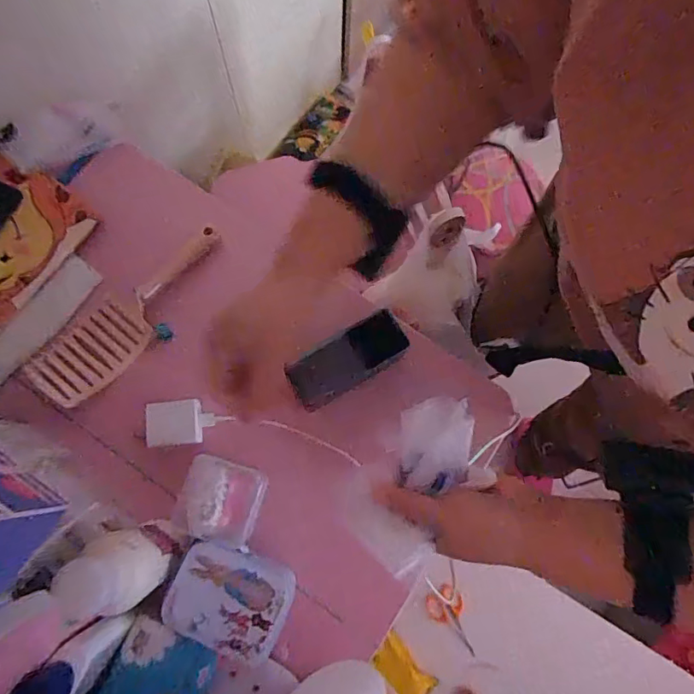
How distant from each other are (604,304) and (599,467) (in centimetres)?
17.6

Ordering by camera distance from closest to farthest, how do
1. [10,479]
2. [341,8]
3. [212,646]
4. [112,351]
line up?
[10,479] < [212,646] < [112,351] < [341,8]

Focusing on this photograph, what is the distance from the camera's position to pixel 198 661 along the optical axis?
1.483 feet

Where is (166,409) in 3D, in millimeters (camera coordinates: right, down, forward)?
(-190, 65, 531)

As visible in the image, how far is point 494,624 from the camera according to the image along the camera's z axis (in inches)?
30.28

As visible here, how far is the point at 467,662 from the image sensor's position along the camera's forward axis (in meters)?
0.734

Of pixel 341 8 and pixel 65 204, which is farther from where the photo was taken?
pixel 341 8

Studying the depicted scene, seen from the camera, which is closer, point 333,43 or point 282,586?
point 282,586

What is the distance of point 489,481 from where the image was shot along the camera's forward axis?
39.5 cm

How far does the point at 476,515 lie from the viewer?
38.8 centimetres

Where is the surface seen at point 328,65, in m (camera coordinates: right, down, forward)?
(-0.048, -0.731, 1.308)

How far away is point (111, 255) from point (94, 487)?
0.859ft

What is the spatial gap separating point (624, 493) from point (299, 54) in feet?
4.079

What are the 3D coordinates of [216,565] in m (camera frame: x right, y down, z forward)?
(-0.119, 0.199, 0.463)

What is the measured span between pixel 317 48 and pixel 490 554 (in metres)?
1.261

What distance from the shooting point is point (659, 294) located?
224mm

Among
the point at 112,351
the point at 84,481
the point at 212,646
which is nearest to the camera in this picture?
the point at 212,646

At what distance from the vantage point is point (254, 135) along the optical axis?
134.8 cm

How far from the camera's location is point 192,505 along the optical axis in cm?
45.5

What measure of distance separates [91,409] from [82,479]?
74mm

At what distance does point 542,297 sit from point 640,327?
59.2 centimetres

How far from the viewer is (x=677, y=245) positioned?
21.3 cm

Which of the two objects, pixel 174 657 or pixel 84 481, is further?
pixel 84 481
